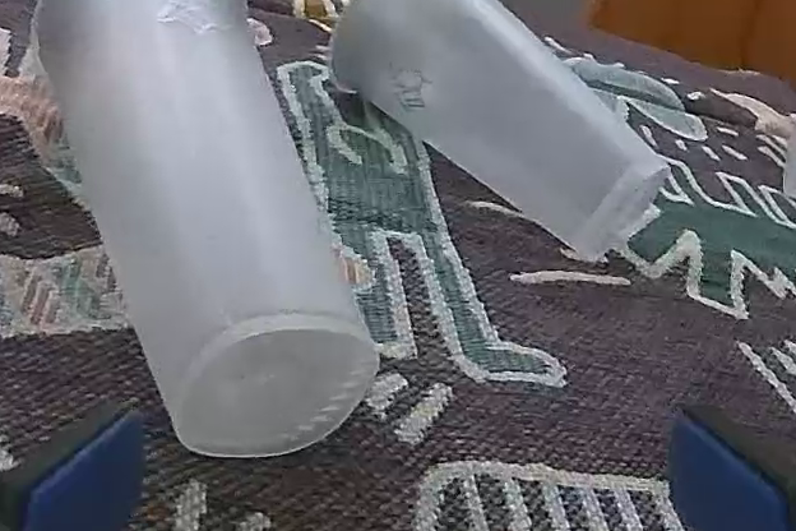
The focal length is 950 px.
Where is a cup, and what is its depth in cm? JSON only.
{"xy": [216, 234], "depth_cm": 24.0}
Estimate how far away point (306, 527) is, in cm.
23.2
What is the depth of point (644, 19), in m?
0.911
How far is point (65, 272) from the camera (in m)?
0.285
